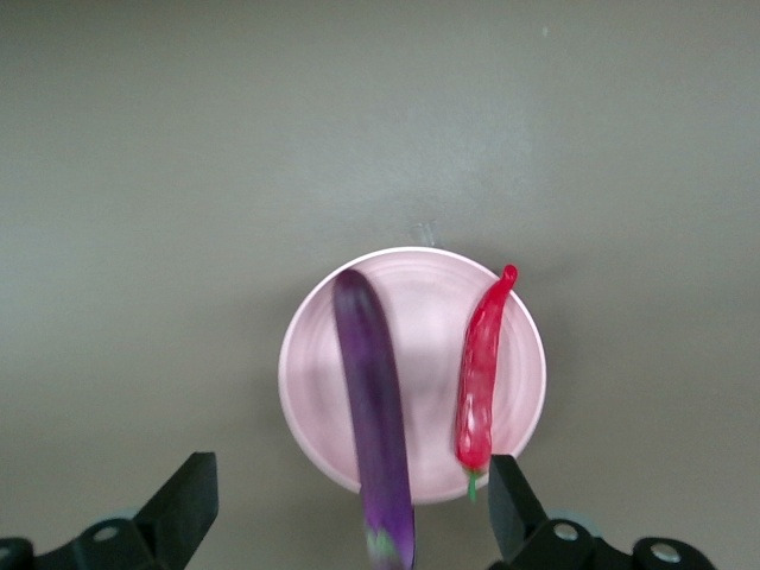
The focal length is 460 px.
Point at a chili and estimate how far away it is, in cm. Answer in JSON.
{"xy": [480, 374], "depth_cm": 33.6}
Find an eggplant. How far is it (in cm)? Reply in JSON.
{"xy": [374, 403], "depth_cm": 32.6}
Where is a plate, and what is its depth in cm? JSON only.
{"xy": [428, 333], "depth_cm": 35.3}
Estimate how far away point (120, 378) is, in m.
0.376
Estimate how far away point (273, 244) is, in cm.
35.5
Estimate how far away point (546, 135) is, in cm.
33.6
